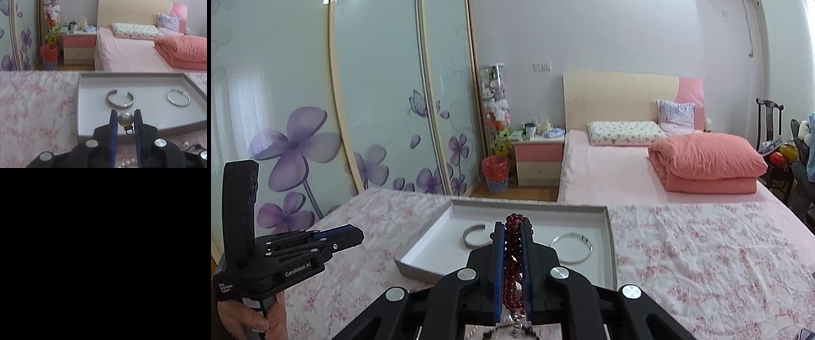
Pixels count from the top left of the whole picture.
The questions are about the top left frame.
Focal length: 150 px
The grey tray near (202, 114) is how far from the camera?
about 31.7 cm

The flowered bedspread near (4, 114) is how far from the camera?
about 29.5 cm

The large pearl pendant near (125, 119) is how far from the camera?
about 12.3 cm

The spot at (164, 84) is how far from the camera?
about 42.8 cm

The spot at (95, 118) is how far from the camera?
about 31.2 cm

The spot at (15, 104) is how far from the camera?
about 32.7 cm

